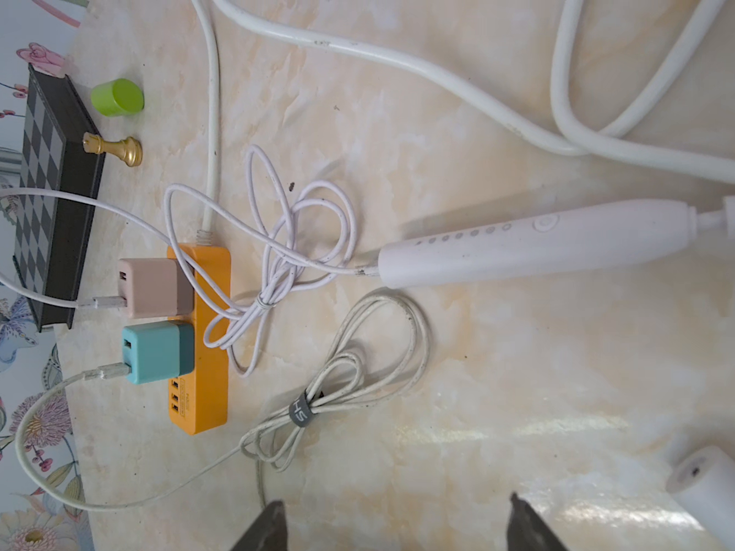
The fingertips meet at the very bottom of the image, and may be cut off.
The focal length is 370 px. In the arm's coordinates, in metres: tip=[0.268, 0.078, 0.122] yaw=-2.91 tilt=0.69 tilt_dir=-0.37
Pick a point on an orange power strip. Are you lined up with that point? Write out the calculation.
Orange power strip: at (197, 393)
Going straight down, the gripper lands at: (524, 406)
Error right in the picture ≈ -0.270 m
Error up in the picture ≈ -0.032 m (as if seen from straight overhead; perspective puts the point's pixel above the landing spot)
Picture right, in the arm's axes = (cos(yaw), sin(yaw)) = (cos(-2.91), sin(-2.91)) = (-0.973, -0.230)
Picture up, in the arm's axes = (-sin(yaw), cos(yaw)) = (0.230, -0.973)
Move = error right · picture right + error up · picture up = -0.270 · (-0.973, -0.230) + (-0.032) · (0.230, -0.973) = (0.255, 0.093) m
Target = tip + move = (0.268, 0.078) + (0.255, 0.093) = (0.523, 0.171) m
Distance to move = √(0.255² + 0.093²) = 0.271 m
Lined up (within 0.02 m)? 0.271 ≥ 0.02, so no
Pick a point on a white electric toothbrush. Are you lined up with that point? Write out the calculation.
White electric toothbrush: at (627, 232)
Going straight down, the gripper lands at: (524, 406)
Error right in the picture ≈ 0.042 m
Error up in the picture ≈ 0.076 m
Picture right, in the arm's axes = (cos(yaw), sin(yaw)) = (cos(-2.91), sin(-2.91)) = (-0.973, -0.230)
Picture up, in the arm's axes = (-sin(yaw), cos(yaw)) = (0.230, -0.973)
Move = error right · picture right + error up · picture up = 0.042 · (-0.973, -0.230) + 0.076 · (0.230, -0.973) = (-0.023, -0.084) m
Target = tip + move = (0.268, 0.078) + (-0.023, -0.084) = (0.245, -0.006) m
Distance to move = √((-0.023)² + (-0.084)²) = 0.087 m
Lined up (within 0.02 m)? 0.087 ≥ 0.02, so no
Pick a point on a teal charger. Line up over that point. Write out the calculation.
Teal charger: at (157, 345)
Going straight down, the gripper lands at: (524, 406)
Error right in the picture ≈ -0.263 m
Error up in the picture ≈ 0.012 m
Picture right, in the arm's axes = (cos(yaw), sin(yaw)) = (cos(-2.91), sin(-2.91)) = (-0.973, -0.230)
Picture up, in the arm's axes = (-sin(yaw), cos(yaw)) = (0.230, -0.973)
Move = error right · picture right + error up · picture up = -0.263 · (-0.973, -0.230) + 0.012 · (0.230, -0.973) = (0.259, 0.049) m
Target = tip + move = (0.268, 0.078) + (0.259, 0.049) = (0.527, 0.127) m
Distance to move = √(0.259² + 0.049²) = 0.264 m
Lined up before the move (within 0.02 m)? 0.264 ≥ 0.02, so no
